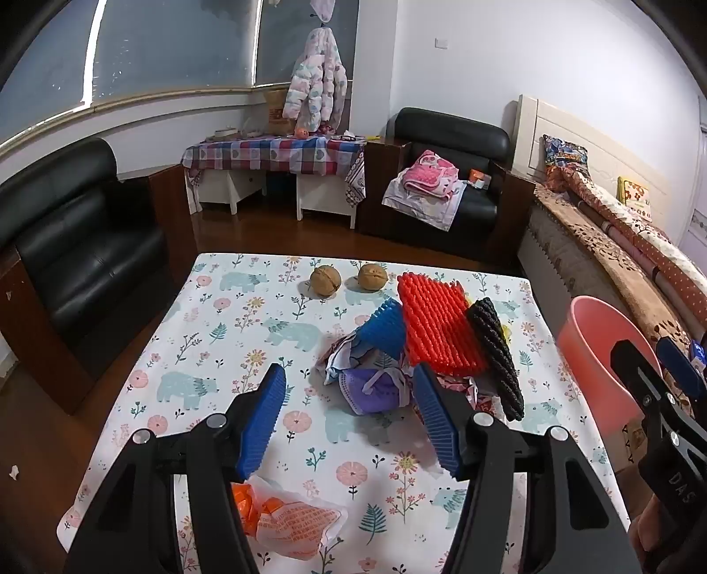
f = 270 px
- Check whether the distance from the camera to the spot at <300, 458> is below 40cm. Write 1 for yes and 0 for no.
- 1
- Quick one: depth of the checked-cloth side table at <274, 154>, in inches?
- 54.5in
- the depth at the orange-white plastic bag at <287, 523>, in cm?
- 10.3cm
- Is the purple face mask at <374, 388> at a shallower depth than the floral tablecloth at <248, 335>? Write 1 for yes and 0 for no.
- 1
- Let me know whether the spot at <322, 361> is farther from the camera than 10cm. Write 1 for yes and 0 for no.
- 1
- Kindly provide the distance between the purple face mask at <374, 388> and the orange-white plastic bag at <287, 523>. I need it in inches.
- 5.1in
